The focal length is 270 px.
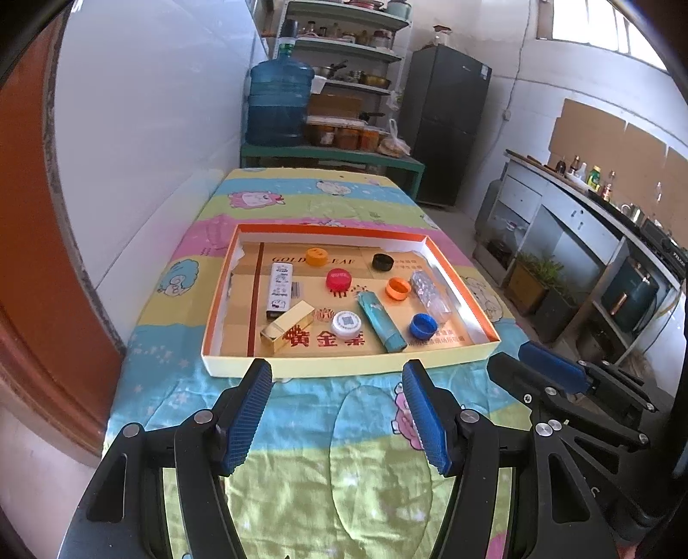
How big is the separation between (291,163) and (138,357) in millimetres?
1495

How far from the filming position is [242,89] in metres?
0.703

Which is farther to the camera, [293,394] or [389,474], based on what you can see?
[293,394]

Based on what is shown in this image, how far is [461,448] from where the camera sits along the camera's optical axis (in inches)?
2.54

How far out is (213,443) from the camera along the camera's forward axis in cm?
6.5

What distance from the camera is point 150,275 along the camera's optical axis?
10.54 inches

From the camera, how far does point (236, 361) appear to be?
19.6 centimetres

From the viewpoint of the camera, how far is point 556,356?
125 millimetres

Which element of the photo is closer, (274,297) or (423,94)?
(274,297)

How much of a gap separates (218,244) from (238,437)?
0.346 metres

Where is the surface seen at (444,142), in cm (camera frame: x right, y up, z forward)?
(88.0, 126.5, 181.9)

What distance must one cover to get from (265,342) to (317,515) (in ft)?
0.517

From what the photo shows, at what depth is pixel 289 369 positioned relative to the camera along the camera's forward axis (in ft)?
0.695

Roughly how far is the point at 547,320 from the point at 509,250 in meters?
0.540

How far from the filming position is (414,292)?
341 mm

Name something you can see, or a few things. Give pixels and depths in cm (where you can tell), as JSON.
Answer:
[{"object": "gold box", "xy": [287, 328], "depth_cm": 24.4}, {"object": "blue cap", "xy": [423, 324], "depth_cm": 29.1}, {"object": "clear wrapped pack", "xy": [429, 297]}, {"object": "teal tube", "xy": [382, 320], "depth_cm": 27.6}, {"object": "white printed box", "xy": [279, 291], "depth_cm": 28.3}, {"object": "black cap", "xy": [383, 261], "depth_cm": 38.3}]

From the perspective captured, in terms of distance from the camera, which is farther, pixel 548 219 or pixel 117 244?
pixel 548 219

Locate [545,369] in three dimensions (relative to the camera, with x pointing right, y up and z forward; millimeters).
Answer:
(135, -48, 130)
